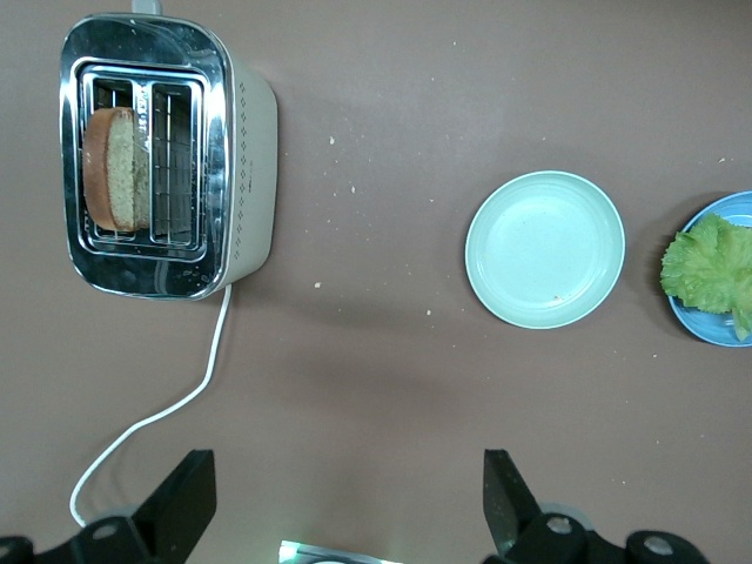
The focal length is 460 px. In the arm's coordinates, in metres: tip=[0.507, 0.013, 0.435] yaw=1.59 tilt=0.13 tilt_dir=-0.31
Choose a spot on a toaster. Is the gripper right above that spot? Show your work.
Toaster: at (205, 111)
Spot straight below the gripper: (386, 262)
Gap right in the picture ~ -0.148 m
Gap up in the picture ~ 0.165 m
Picture right, in the arm's axes = (cos(yaw), sin(yaw)) = (cos(1.59), sin(1.59)) = (-0.019, 1.000)
Picture up, in the arm's axes = (-sin(yaw), cos(yaw)) = (-1.000, -0.019)
Move = gap right * picture right + gap up * picture up = -0.148 * (-0.019, 1.000) + 0.165 * (-1.000, -0.019) = (-0.162, -0.151) m
New position = tip + move = (0.507, 0.013) + (-0.162, -0.151) = (0.345, -0.138) m
Length of the move = sqrt((-0.162)**2 + (-0.151)**2) = 0.221 m
Lined up (within 0.02 m)? 0.221 >= 0.02, so no
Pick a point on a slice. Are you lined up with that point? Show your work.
Slice: at (115, 175)
Spot straight below the gripper: (386, 262)
Gap right in the picture ~ -0.213 m
Gap up in the picture ~ 0.111 m
Picture right, in the arm's axes = (cos(yaw), sin(yaw)) = (cos(1.59), sin(1.59)) = (-0.019, 1.000)
Picture up, in the arm's axes = (-sin(yaw), cos(yaw)) = (-1.000, -0.019)
Move = gap right * picture right + gap up * picture up = -0.213 * (-0.019, 1.000) + 0.111 * (-1.000, -0.019) = (-0.107, -0.215) m
New position = tip + move = (0.507, 0.013) + (-0.107, -0.215) = (0.400, -0.202) m
Length of the move = sqrt((-0.107)**2 + (-0.215)**2) = 0.240 m
Lined up (within 0.02 m)? 0.240 >= 0.02, so no
